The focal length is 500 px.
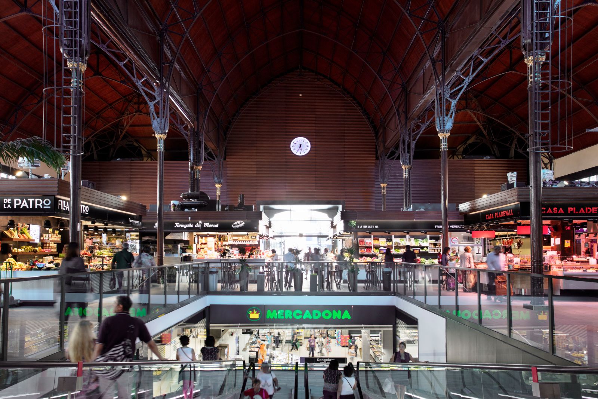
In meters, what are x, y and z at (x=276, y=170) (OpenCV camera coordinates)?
(-1.43, -1.85, 31.97)

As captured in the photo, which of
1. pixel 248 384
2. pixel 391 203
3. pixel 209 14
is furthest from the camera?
pixel 391 203

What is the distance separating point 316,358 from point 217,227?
994 cm

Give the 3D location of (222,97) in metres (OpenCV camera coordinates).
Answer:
(-4.37, -5.88, 28.94)

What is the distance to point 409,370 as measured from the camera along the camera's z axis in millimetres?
5438

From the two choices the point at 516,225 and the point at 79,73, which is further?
the point at 516,225

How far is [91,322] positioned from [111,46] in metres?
16.1

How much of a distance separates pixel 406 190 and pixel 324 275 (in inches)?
467

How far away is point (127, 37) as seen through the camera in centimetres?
1444

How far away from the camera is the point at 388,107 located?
28156 millimetres

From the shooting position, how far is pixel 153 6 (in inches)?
661

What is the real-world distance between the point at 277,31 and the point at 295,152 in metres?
7.90

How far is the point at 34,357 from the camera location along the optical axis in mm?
5562

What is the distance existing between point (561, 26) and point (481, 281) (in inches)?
512

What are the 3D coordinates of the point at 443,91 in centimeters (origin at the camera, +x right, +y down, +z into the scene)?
(484, -360, 1684)

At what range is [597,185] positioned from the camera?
666 inches

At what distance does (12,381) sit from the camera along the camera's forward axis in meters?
3.79

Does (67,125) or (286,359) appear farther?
(286,359)

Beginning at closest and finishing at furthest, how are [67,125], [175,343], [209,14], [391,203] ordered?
[67,125] → [175,343] → [209,14] → [391,203]

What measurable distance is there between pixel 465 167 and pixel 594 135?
360 inches

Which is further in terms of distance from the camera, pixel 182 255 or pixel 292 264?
pixel 182 255

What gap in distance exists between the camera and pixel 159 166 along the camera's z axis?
685 inches

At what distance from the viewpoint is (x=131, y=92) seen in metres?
27.0
